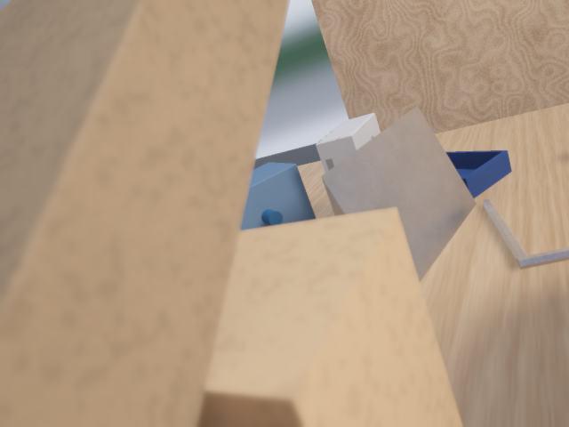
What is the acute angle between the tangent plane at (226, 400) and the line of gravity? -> ~0 deg
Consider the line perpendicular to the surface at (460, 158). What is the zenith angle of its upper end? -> ~90 deg
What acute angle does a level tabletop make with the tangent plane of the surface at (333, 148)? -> ~90 deg
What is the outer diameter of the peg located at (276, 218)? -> ~9 mm
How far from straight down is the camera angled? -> ~72 deg
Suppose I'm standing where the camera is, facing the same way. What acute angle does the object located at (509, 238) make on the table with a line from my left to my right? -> ~79 deg
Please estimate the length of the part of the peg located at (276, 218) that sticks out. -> ~11 mm
